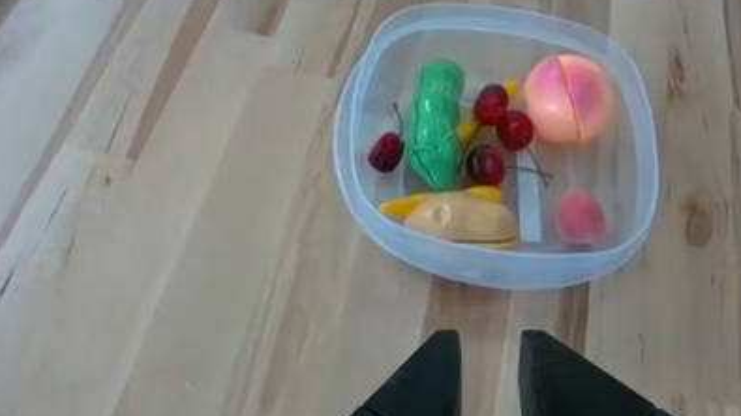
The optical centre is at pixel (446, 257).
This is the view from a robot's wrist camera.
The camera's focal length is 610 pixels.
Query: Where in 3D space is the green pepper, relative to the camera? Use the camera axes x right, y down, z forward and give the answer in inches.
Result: [-0.2, -2.3, 13.0]
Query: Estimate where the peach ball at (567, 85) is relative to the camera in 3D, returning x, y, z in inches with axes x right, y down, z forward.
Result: [2.7, -3.8, 13.4]
